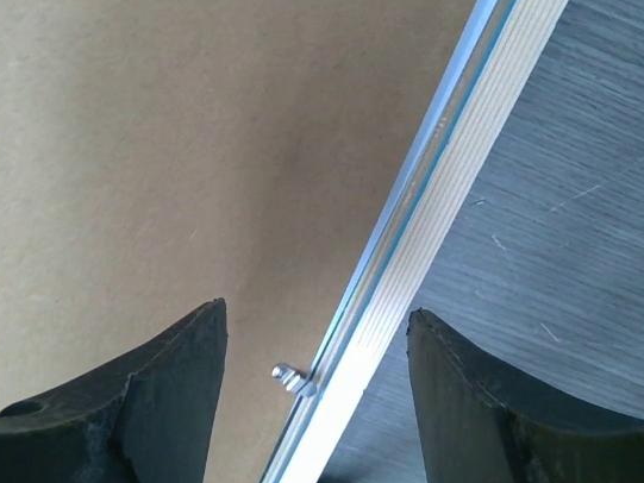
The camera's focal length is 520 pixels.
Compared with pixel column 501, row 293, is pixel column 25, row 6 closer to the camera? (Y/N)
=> Y
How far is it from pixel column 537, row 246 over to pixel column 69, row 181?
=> 0.186 m
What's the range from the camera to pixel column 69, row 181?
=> 0.198 m
